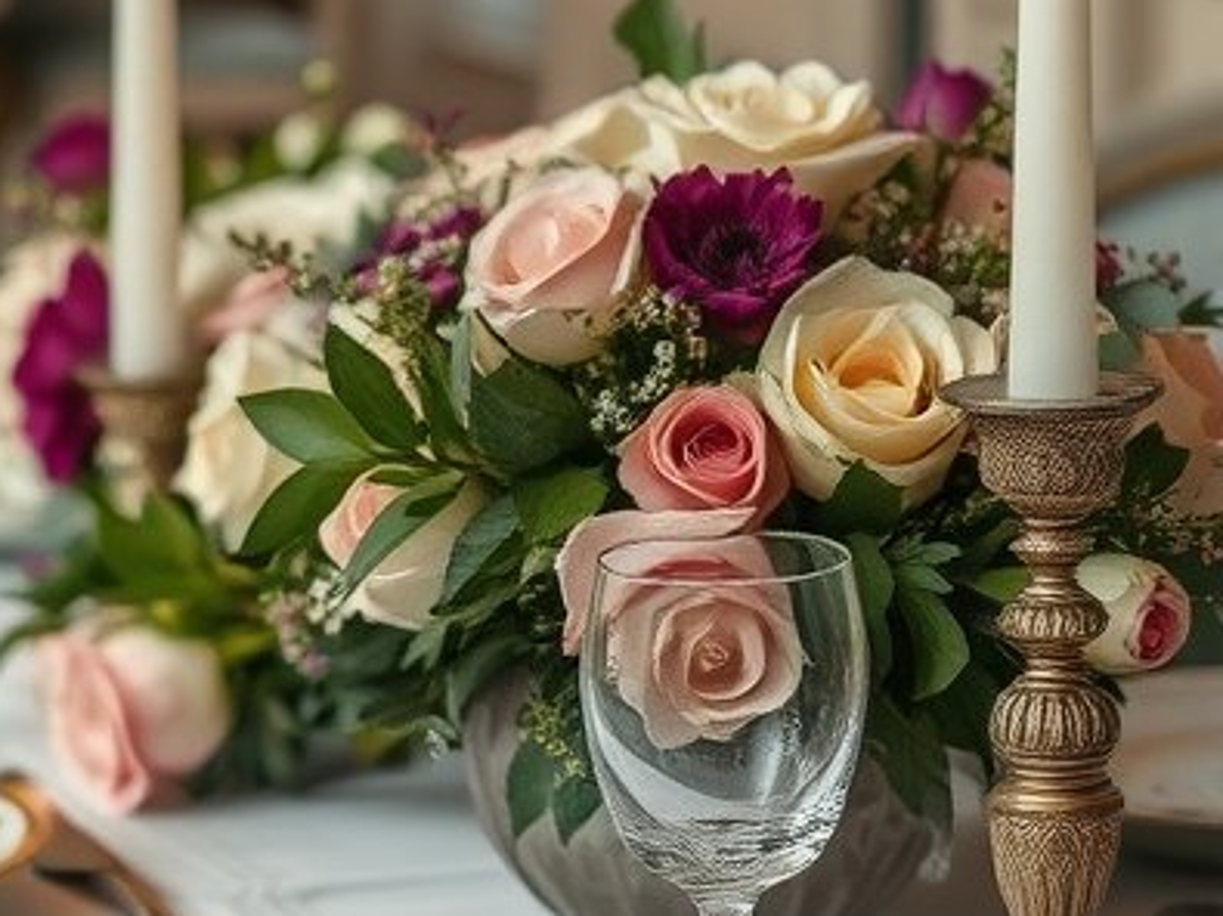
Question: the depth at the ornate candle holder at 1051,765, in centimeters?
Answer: about 176.8 centimeters

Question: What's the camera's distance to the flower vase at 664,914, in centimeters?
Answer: about 191.8 centimeters

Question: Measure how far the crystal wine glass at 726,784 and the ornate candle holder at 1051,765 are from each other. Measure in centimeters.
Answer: about 11.4 centimeters

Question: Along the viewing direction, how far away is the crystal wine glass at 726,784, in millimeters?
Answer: about 1698 millimeters

